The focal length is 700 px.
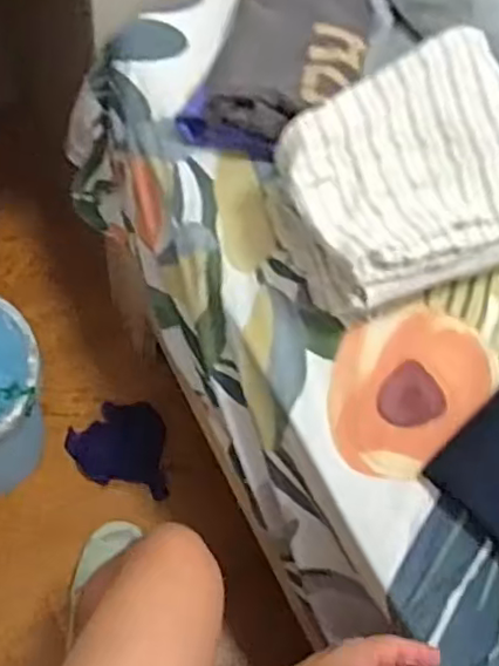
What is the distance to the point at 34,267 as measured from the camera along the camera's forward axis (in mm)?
1245

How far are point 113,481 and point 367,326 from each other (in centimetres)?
57.1

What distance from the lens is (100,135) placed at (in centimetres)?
90.3

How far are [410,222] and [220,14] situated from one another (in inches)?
14.10

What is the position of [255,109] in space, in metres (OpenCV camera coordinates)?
(-0.002, -0.194, 0.705)

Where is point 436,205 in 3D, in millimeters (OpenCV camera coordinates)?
(138, -90, 613)

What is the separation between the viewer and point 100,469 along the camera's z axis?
1085 millimetres

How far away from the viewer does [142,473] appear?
3.575ft

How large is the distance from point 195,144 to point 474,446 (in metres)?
0.395

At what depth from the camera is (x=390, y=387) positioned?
0.643 meters

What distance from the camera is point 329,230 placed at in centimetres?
60.2

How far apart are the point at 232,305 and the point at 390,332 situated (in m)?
0.144

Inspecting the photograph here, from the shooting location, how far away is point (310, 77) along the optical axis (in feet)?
2.398

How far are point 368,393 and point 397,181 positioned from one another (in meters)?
0.171

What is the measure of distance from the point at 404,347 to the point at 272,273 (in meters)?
0.139

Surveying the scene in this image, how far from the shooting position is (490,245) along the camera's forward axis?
2.093ft

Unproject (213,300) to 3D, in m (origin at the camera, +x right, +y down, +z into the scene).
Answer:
(-0.039, -0.026, 0.713)

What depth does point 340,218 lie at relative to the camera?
2.034ft
